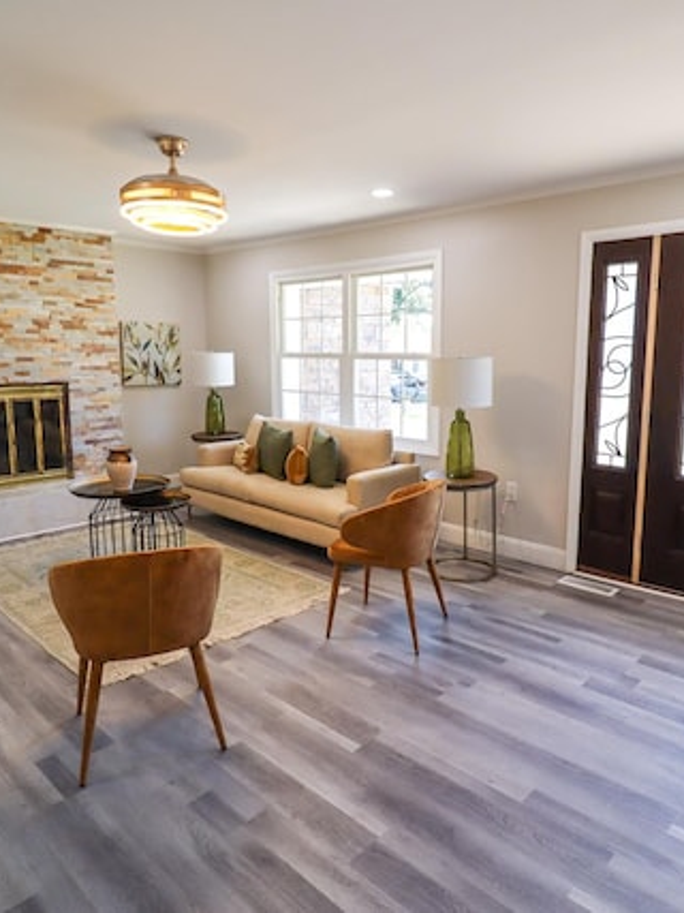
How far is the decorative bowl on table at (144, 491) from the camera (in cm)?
415.6
